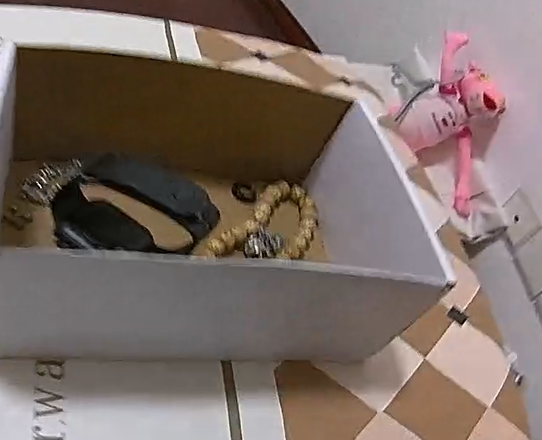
Q1. How far from the camera would you say the point at <429, 244> is?
A1. Approx. 21.4cm.

Q2. How far does the camera sit from the open white cardboard box at <199, 306>?
A2. Approx. 17.3cm.

Q3. Judge whether the point at <57, 82> lies more than 15cm away from the camera.
A3. Yes.

